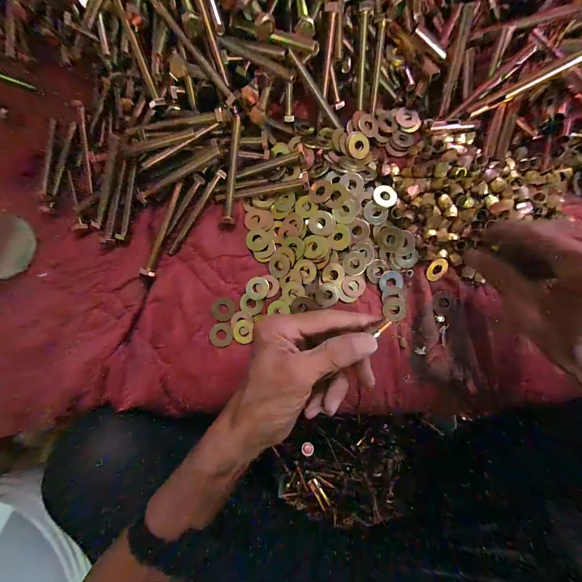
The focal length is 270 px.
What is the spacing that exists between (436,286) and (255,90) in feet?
0.90

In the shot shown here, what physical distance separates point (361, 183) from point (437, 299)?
0.14 m

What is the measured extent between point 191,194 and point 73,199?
138 mm

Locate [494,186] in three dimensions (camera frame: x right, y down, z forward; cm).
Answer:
(19.5, -10.1, 25.8)

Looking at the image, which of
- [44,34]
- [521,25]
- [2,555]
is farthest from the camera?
[2,555]

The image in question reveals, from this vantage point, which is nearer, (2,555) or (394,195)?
(394,195)

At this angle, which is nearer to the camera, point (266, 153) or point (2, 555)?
point (266, 153)

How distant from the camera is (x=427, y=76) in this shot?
0.27 meters

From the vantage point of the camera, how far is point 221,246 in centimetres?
29.1

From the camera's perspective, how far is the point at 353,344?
20.2 centimetres

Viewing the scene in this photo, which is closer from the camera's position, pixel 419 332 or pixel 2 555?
pixel 419 332

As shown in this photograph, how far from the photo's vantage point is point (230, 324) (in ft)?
0.93

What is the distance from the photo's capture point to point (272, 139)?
0.29m

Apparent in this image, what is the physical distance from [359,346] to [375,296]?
9.3cm

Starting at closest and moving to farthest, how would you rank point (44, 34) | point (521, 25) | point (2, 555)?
point (521, 25)
point (44, 34)
point (2, 555)

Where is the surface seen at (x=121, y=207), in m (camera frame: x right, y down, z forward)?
(-0.183, -0.090, 0.291)

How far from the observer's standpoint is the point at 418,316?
0.27 m

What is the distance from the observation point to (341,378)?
0.22m

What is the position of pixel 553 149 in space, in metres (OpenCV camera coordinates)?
(0.250, -0.135, 0.257)

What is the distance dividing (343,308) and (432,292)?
9.3 centimetres

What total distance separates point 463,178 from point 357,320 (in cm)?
18.3

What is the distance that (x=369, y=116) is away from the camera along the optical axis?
284mm

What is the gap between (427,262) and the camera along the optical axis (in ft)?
0.89
